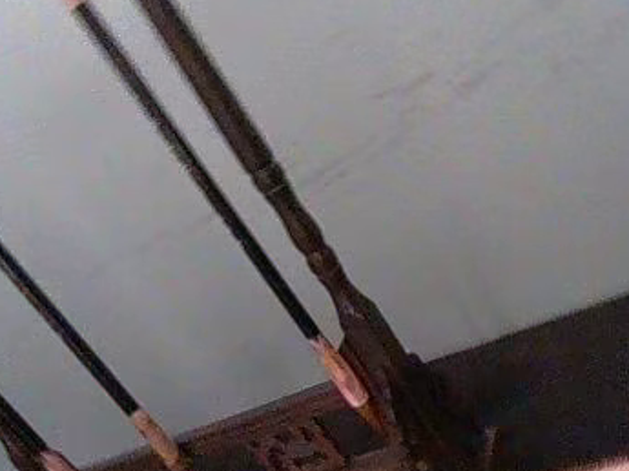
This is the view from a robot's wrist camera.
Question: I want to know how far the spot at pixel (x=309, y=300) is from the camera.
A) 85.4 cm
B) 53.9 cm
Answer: B)

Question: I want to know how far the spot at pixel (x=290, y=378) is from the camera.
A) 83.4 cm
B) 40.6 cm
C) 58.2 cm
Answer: C)

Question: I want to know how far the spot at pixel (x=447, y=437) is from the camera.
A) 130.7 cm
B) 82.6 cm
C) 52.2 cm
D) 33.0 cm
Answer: D)

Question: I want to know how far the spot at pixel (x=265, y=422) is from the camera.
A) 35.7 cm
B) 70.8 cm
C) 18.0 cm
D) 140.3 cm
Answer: A)

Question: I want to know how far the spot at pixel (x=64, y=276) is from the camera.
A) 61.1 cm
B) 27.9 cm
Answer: A)

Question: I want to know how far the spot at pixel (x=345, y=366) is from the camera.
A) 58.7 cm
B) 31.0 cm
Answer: B)

